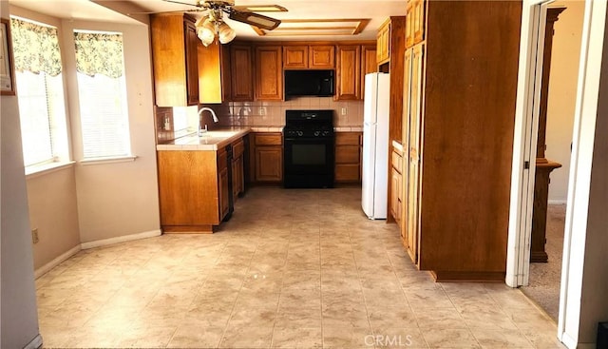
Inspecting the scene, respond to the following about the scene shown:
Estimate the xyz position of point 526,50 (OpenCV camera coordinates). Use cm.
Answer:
(147, -81, 306)

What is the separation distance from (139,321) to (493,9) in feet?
10.1

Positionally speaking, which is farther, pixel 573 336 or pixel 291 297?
pixel 291 297

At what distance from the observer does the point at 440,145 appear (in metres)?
3.28

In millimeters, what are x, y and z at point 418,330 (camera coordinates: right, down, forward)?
(680, 926, 2760)

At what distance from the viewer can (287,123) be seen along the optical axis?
732cm

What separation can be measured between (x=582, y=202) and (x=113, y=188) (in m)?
3.84

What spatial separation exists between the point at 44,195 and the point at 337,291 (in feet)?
8.10

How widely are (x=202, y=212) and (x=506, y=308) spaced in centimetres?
295

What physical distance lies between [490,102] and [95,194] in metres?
3.51

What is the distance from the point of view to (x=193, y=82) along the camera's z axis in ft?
16.3

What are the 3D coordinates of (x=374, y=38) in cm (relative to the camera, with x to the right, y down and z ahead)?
(102, -196, 670)

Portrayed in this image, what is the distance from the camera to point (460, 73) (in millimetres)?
3203

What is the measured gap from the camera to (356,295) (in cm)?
326

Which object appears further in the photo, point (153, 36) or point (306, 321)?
point (153, 36)

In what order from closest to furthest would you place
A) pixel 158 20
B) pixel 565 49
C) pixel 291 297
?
1. pixel 291 297
2. pixel 158 20
3. pixel 565 49

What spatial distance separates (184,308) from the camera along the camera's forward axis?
3064 millimetres

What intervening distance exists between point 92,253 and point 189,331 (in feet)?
6.33

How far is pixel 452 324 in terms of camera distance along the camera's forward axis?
2826mm

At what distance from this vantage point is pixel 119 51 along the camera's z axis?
438 cm

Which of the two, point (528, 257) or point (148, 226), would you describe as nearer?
point (528, 257)

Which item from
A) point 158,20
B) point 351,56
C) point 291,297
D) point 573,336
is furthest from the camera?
point 351,56

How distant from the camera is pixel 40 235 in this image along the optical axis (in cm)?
370
